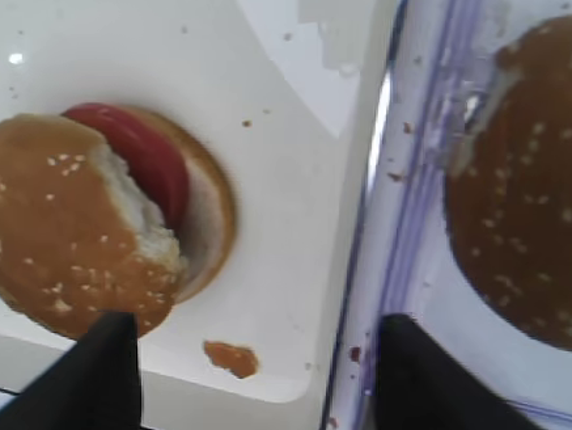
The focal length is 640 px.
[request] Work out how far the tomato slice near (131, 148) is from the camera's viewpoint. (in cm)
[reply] About 22 cm.
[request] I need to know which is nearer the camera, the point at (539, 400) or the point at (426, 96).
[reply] The point at (426, 96).
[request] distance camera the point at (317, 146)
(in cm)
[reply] About 23 cm.
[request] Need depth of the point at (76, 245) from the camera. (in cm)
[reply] About 20 cm.
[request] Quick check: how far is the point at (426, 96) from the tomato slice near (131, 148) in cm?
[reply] About 10 cm.
